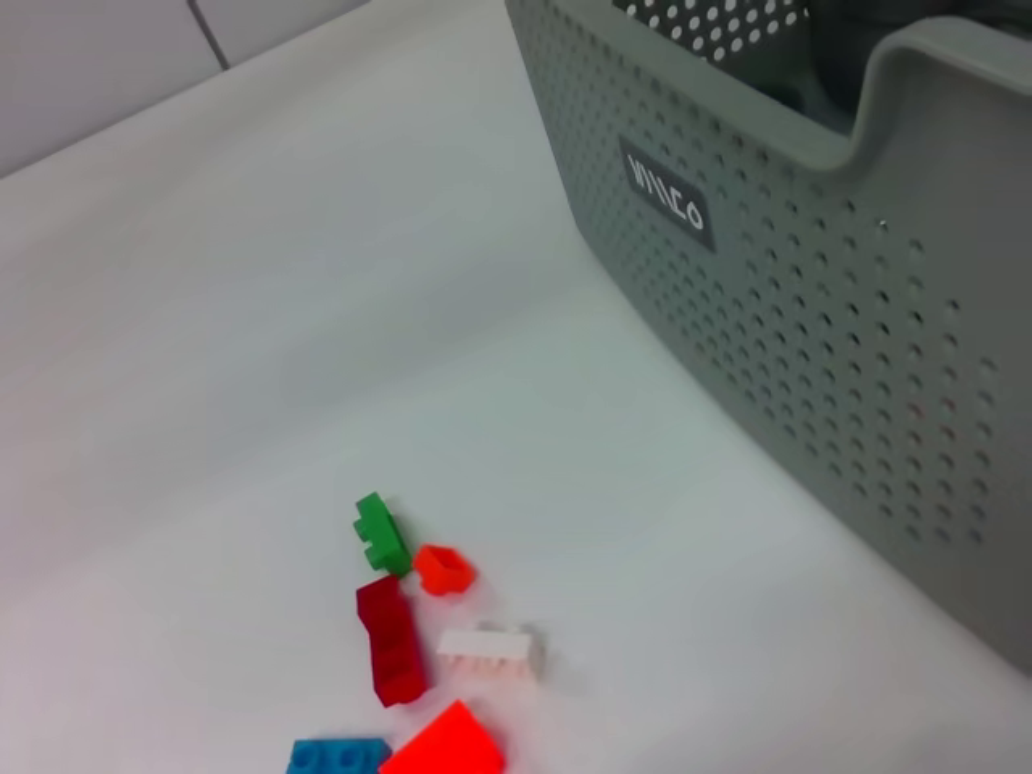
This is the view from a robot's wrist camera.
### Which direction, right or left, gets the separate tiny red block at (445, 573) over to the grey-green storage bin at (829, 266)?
Right.

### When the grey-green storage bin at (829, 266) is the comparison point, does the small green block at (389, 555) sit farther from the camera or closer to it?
Farther.

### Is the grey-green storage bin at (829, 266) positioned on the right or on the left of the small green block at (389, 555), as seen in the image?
Right.

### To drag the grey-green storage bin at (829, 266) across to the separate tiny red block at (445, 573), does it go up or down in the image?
Down.

